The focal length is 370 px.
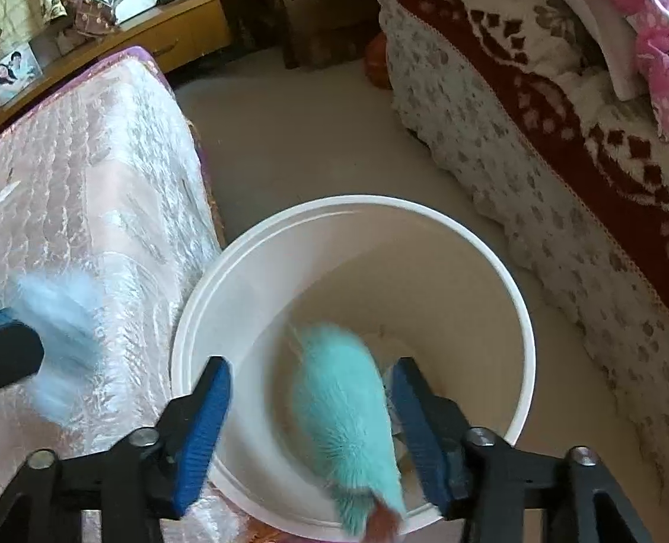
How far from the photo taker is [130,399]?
163mm

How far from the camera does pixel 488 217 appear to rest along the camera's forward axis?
711 millimetres

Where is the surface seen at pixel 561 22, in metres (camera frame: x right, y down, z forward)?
(0.313, -0.330, 0.334)

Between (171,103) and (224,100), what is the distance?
0.75m

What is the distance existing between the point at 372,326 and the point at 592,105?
1.289 ft

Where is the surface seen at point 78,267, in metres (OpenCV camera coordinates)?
(-0.177, -0.003, 0.211)

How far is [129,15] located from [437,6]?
140.2 cm

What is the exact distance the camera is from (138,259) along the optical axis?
0.24 metres

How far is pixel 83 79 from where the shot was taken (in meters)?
0.53

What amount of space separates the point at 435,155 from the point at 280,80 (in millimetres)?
765

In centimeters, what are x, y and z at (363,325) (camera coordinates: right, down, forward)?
(3.7, 6.8, 46.0)

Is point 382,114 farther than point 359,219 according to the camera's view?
Yes

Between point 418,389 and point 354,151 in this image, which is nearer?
point 418,389

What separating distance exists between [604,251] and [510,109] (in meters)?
0.22

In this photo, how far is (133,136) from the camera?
0.35 meters

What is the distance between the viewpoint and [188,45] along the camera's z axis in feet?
3.80

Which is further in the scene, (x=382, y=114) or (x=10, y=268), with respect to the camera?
(x=382, y=114)

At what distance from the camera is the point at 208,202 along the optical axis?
0.61 metres

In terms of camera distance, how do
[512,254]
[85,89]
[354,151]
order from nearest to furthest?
[85,89]
[512,254]
[354,151]

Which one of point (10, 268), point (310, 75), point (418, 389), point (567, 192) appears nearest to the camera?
point (418, 389)

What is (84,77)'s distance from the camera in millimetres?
533

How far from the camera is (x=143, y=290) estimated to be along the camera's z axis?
23.1cm

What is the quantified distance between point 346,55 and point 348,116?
40.8 centimetres
